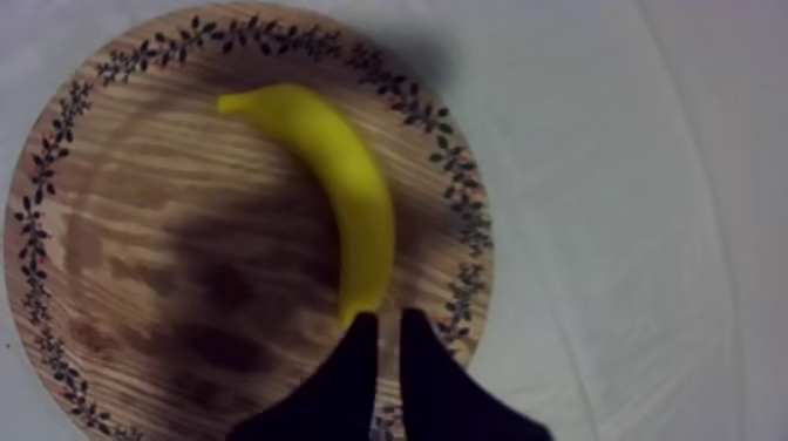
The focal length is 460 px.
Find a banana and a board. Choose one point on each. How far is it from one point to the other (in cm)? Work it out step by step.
Banana: at (339, 194), depth ≈ 23.0 cm
Board: at (129, 235), depth ≈ 22.5 cm
Gap in the image plane ≈ 12.6 cm
Depth gap = 23.0 - 22.5 = 0.5 cm
Total distance = √(gap in the image plane² + depth gap²) = √(12.6² + 0.5²) = 12.6 cm
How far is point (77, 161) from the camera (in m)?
0.210
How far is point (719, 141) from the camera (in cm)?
35.2
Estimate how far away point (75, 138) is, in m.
0.208
